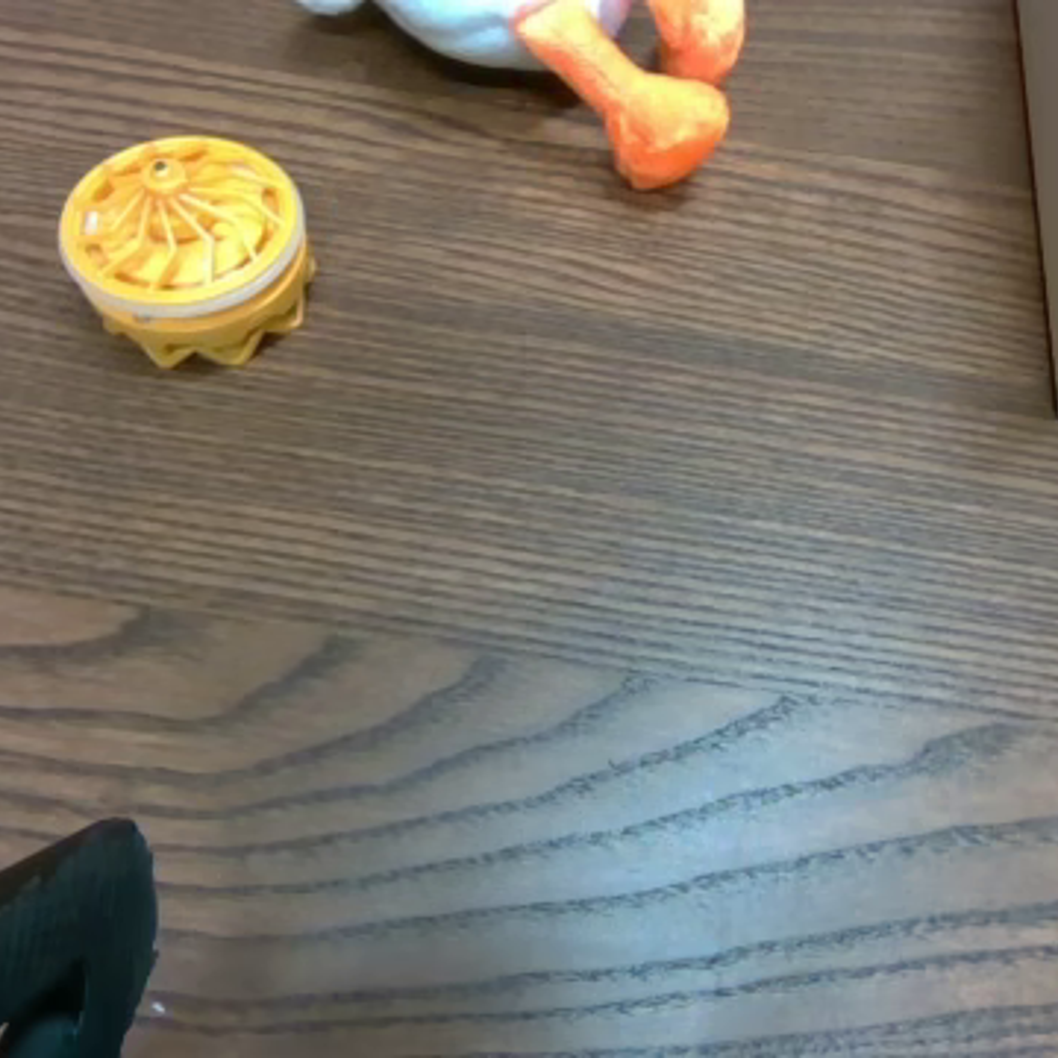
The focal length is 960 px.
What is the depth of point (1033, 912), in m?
0.187
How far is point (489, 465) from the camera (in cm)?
21.7
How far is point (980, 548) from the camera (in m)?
0.222
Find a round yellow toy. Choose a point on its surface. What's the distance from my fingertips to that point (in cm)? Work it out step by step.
Where the fingertips would meet: pixel (615, 870), depth: about 9.5 cm
Round yellow toy: pixel (186, 251), depth: about 20.2 cm
Ahead = object depth - fingertip depth = 20.2 - 9.5 = 10.7 cm
Right of the fingertips: about -9.2 cm
Down from the fingertips: about -9.3 cm
Straight-line distance = sqrt(ahead^2 + right^2 + down^2) = sqrt(10.7^2 + (-9.2)^2 + (-9.3)^2) = 16.9 cm
